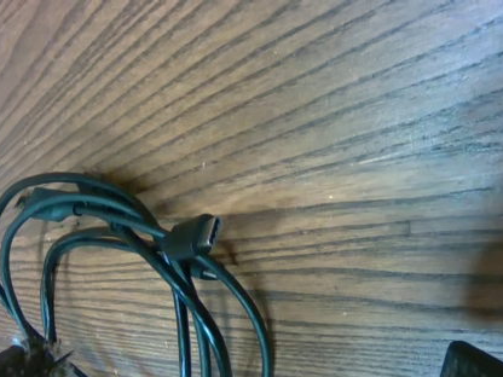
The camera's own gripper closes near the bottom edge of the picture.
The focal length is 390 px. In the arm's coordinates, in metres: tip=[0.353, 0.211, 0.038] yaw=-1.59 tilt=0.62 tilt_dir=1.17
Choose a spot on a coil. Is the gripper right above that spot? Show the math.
Coil: pixel (99, 207)
Going straight down, the gripper lands at: (328, 294)
Error right in the picture: about -0.103 m
Error up in the picture: about 0.020 m
Picture right, in the arm's axes = (cos(yaw), sin(yaw)) = (cos(-1.59), sin(-1.59)) = (-0.019, -1.000)
Picture up, in the arm's axes = (-sin(yaw), cos(yaw)) = (1.000, -0.019)
Move = error right * picture right + error up * picture up = -0.103 * (-0.019, -1.000) + 0.020 * (1.000, -0.019) = (0.022, 0.103) m
New position = tip + move = (0.353, 0.211) + (0.022, 0.103) = (0.375, 0.314) m
Length of the move = sqrt(0.022^2 + 0.103^2) = 0.105 m
Lined up (within 0.02 m)? 0.105 >= 0.02, so no
